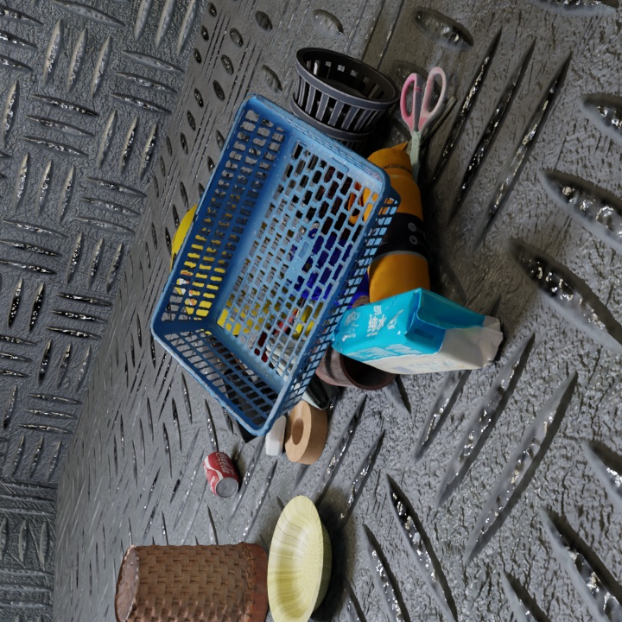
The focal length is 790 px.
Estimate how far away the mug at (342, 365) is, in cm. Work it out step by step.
Edges: (362, 295), (362, 390)
Real size across the view ≈ 12.6 cm
Size in pixels = 390 - 295 = 95 px
Depth = focal length * real size / size in pixels = 790 * 12.6 / 95 = 104.8 cm
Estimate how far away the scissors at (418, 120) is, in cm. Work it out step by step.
Edges: (444, 71), (410, 164)
Real size across the view ≈ 13.3 cm
Size in pixels = sqrt((444 - 410)^2 + (164 - 71)^2) = 99 px
Depth = focal length * real size / size in pixels = 790 * 13.3 / 99 = 106.1 cm
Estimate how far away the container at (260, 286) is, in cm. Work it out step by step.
Edges: (329, 137), (204, 387)
Real size across the view ≈ 35.7 cm
Size in pixels = sqrt((329 - 204)^2 + (387 - 137)^2) = 280 px
Depth = focal length * real size / size in pixels = 790 * 35.7 / 280 = 100.7 cm
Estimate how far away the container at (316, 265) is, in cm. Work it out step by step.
Edges: (288, 263), (369, 263)
Real size across the view ≈ 11.4 cm
Size in pixels = 369 - 288 = 81 px
Depth = focal length * real size / size in pixels = 790 * 11.4 / 81 = 111.2 cm
